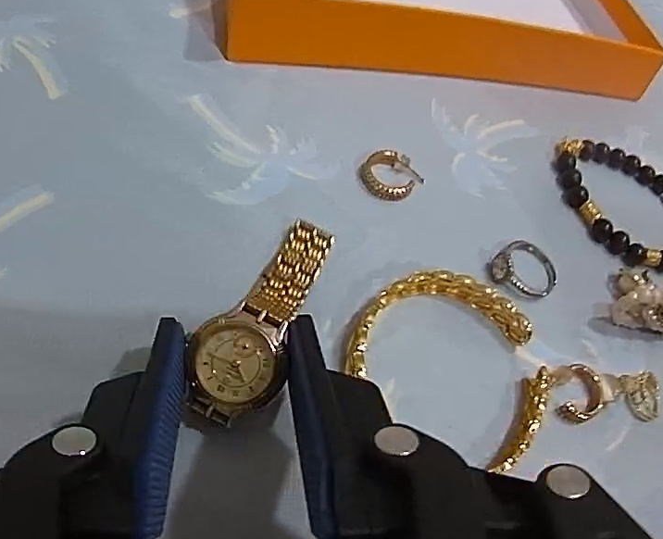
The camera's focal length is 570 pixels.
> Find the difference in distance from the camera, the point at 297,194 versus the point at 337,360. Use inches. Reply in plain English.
The range offset of the point at 297,194 beyond the point at 337,360 is 1.0 inches.
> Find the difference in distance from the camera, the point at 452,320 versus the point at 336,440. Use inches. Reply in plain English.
The range offset of the point at 452,320 beyond the point at 336,440 is 3.0 inches.
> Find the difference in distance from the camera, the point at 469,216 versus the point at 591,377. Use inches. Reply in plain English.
The range offset of the point at 469,216 beyond the point at 591,377 is 1.0 inches.
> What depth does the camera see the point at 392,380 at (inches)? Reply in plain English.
The camera's distance to the point at 392,380 comes out to 5.8 inches.
